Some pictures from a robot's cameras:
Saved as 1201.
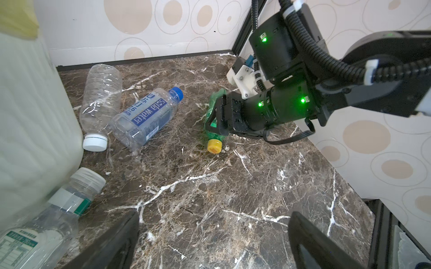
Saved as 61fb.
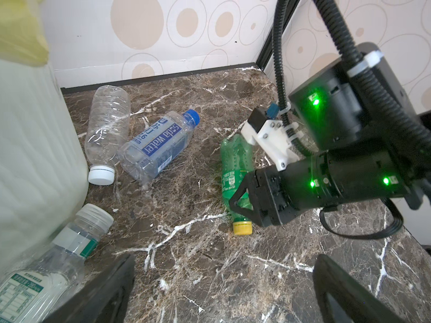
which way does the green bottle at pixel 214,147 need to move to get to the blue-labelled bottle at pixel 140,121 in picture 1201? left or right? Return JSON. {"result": "left"}
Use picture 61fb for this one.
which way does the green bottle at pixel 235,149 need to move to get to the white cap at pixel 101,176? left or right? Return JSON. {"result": "left"}
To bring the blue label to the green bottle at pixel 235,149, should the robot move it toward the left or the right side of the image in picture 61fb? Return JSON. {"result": "right"}
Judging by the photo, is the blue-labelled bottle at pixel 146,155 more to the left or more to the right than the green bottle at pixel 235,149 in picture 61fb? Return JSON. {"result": "left"}
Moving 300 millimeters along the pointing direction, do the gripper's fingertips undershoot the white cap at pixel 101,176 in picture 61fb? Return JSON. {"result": false}
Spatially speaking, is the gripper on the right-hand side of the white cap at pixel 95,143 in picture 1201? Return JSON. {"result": true}
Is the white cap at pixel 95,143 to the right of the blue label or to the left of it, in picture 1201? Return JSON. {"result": "left"}
